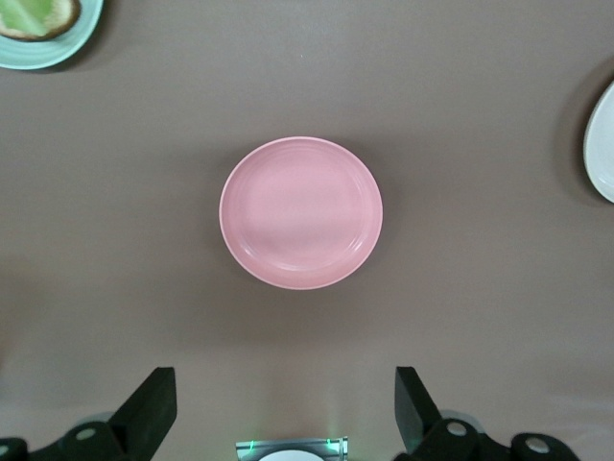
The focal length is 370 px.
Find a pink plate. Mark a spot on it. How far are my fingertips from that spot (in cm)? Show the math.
Where the fingertips would meet: at (286, 375), depth ≈ 16.4 cm
Pink plate: at (301, 201), depth ≈ 46.9 cm
Ahead = object depth - fingertip depth = 46.9 - 16.4 = 30.5 cm
Right of the fingertips ≈ 0.0 cm
Down from the fingertips ≈ -10.4 cm
Distance = √(ahead² + right² + down²) = √(30.5² + 0.0² + (-10.4)²) = 32.2 cm
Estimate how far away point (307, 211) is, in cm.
47.4
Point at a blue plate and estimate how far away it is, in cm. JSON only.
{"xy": [17, 55], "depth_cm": 38.3}
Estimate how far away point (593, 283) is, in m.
0.539
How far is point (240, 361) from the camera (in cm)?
56.5
